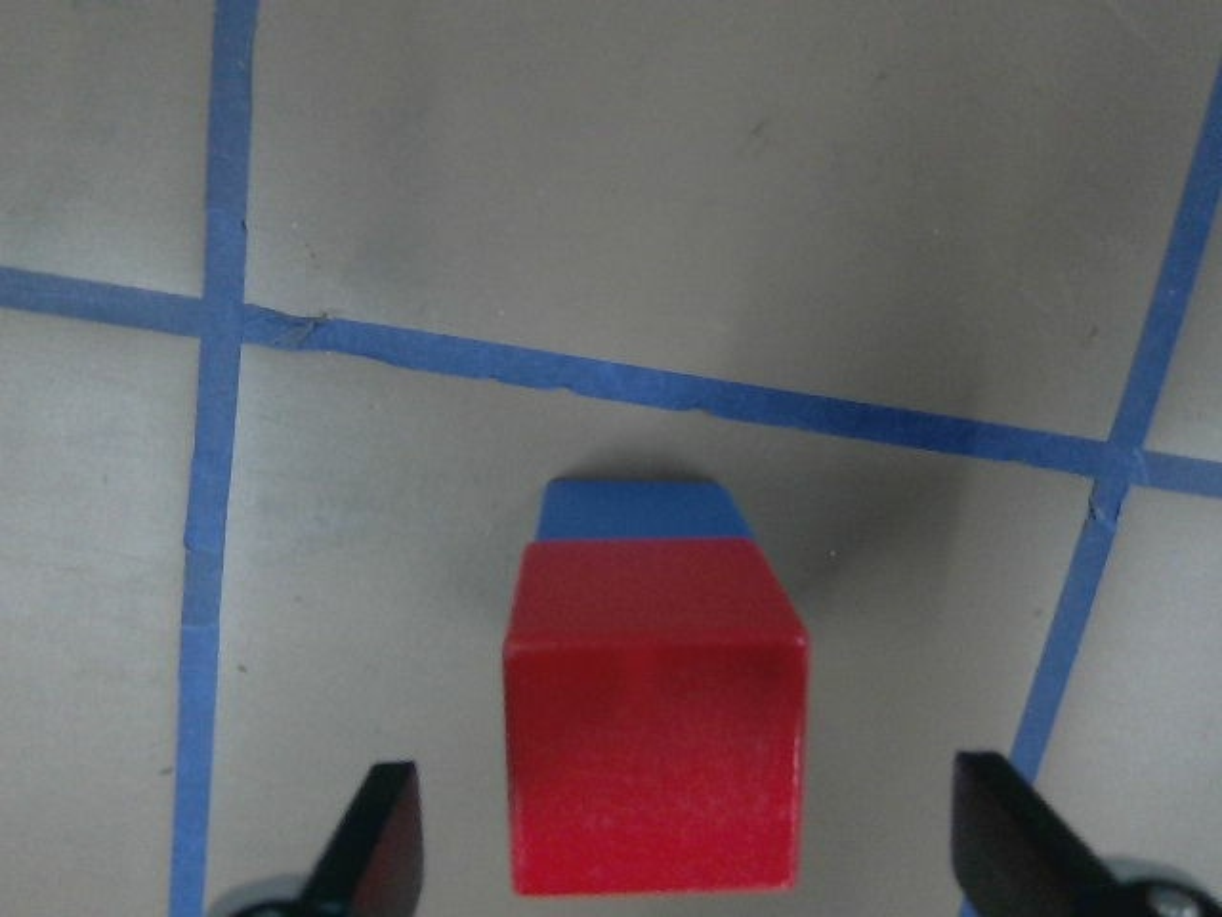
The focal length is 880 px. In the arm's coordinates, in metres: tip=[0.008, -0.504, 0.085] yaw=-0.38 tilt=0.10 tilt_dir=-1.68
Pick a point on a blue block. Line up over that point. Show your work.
Blue block: at (638, 507)
Spot straight below the gripper: (682, 784)
Gap right in the image ≈ -0.005 m
Gap up in the image ≈ 0.036 m
Image right, in the arm's axes = (cos(yaw), sin(yaw)) = (cos(-0.38), sin(-0.38)) = (0.929, -0.371)
Image up, in the arm's axes = (-sin(yaw), cos(yaw)) = (0.371, 0.929)
Move = gap right · image right + gap up · image up = -0.005 · (0.929, -0.371) + 0.036 · (0.371, 0.929) = (0.009, 0.035) m
New position = tip + move = (0.008, -0.504) + (0.009, 0.035) = (0.017, -0.469) m
Distance to move = √(0.009² + 0.035²) = 0.036 m
Already lined up (within 0.02 m)? 0.036 ≥ 0.02, so no
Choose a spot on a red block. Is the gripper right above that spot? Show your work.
Red block: at (653, 717)
Spot straight below the gripper: (682, 784)
Gap right in the image ≈ -0.006 m
Gap up in the image ≈ 0.019 m
Image right, in the arm's axes = (cos(yaw), sin(yaw)) = (cos(-0.38), sin(-0.38)) = (0.929, -0.371)
Image up, in the arm's axes = (-sin(yaw), cos(yaw)) = (0.371, 0.929)
Move = gap right · image right + gap up · image up = -0.006 · (0.929, -0.371) + 0.019 · (0.371, 0.929) = (0.001, 0.020) m
New position = tip + move = (0.008, -0.504) + (0.001, 0.020) = (0.009, -0.484) m
Distance to move = √(0.001² + 0.020²) = 0.02002 m
Lined up (within 0.02 m)? 0.02002 ≥ 0.02, so no
